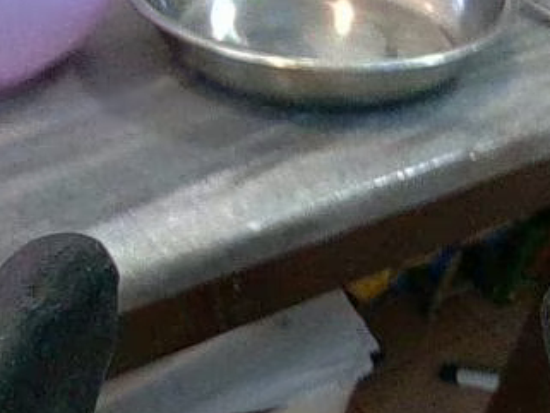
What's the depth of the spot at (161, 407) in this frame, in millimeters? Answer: 686 millimeters
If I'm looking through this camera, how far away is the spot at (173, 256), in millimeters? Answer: 203 millimeters
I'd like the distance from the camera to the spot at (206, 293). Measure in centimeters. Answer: 21.5 centimeters
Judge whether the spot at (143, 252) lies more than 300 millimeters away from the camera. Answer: no
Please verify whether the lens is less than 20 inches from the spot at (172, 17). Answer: yes
